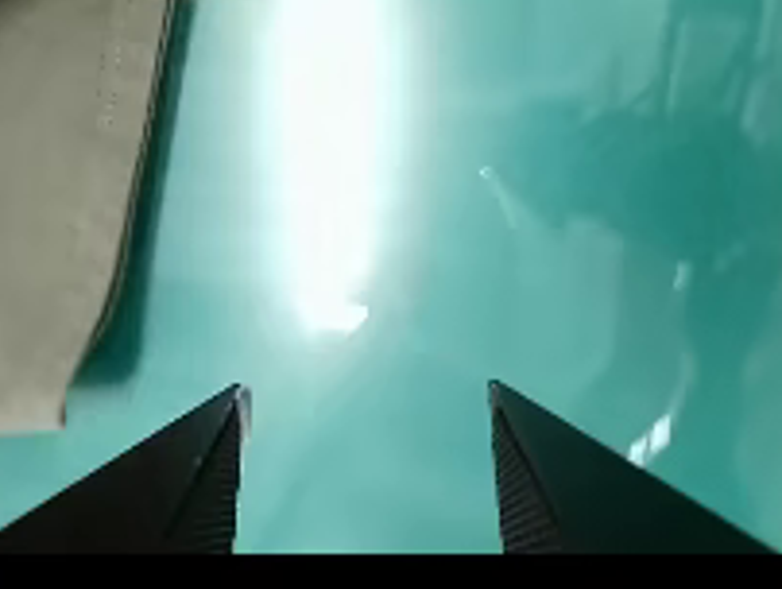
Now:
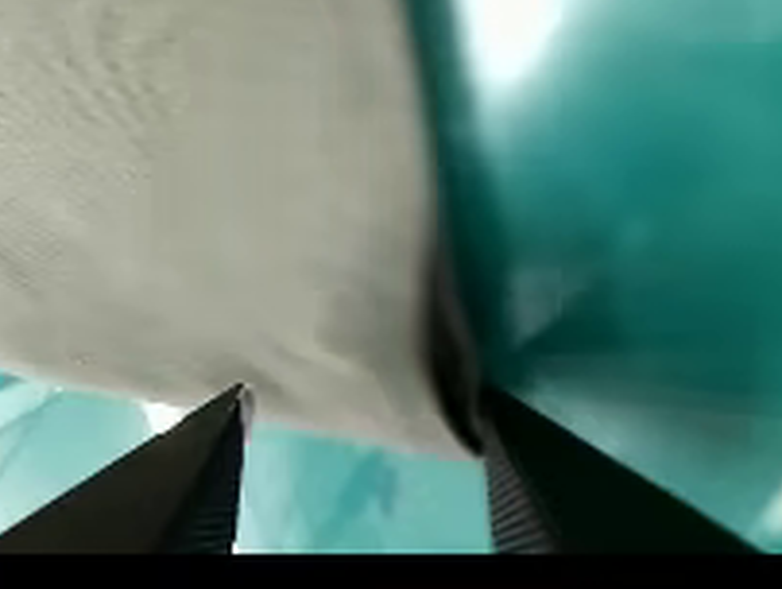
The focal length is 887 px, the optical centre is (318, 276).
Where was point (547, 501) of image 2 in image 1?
on the gripper
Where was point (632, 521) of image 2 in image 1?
on the gripper
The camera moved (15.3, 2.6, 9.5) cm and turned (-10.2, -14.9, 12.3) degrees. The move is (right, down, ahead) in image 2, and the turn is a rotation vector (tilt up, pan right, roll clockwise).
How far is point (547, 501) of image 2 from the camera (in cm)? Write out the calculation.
Same point in image 1: it moves with the camera, so can't triangulate
Depth by eye ≈ 12.3 cm
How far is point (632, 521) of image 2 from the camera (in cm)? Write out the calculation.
Same point in image 1: it moves with the camera, so can't triangulate
Depth by eye ≈ 10.9 cm
